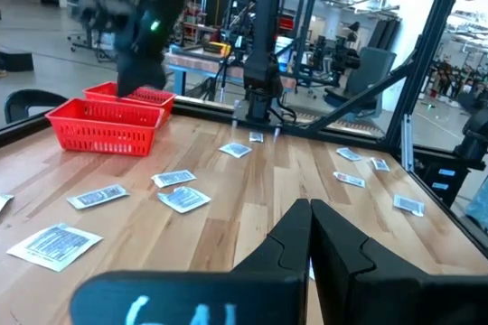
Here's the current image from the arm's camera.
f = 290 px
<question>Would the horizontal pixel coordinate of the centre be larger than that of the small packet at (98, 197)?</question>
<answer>Yes</answer>
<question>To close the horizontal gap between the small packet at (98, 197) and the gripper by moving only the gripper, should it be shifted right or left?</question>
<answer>Left</answer>
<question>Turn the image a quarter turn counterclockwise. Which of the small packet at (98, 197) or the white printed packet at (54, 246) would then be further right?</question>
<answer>The white printed packet</answer>
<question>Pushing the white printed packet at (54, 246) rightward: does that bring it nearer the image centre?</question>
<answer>Yes</answer>
